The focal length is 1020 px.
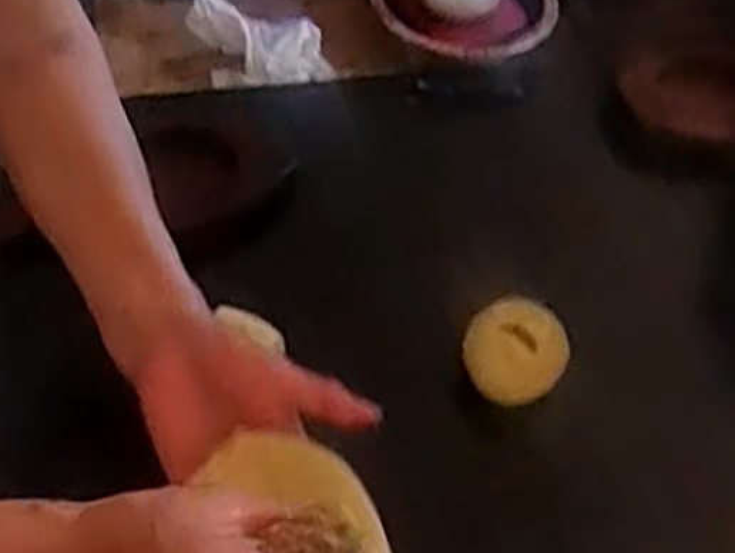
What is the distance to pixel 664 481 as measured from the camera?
3.930 feet

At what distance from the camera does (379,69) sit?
1.04 metres

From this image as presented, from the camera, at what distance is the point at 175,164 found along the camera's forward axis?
88.8 centimetres

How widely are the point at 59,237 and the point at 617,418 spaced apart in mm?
848

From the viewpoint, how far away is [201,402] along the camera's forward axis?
0.57 metres

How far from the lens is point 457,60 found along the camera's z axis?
984mm

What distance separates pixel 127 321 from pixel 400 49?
1.940 ft

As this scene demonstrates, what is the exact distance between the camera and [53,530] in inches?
17.62

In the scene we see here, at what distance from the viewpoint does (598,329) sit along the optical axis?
126.6cm

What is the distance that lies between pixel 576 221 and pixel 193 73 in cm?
47.5

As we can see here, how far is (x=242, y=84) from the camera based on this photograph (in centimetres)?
98.5

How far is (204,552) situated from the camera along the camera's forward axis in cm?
43.0

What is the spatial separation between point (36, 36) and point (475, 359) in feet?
1.24

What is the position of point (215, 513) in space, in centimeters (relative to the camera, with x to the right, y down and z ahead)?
(-6.7, 10.2, 45.8)

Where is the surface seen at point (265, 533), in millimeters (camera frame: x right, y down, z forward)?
(-46, 113, 470)

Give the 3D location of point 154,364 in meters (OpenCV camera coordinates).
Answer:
(-0.121, 0.049, 0.580)
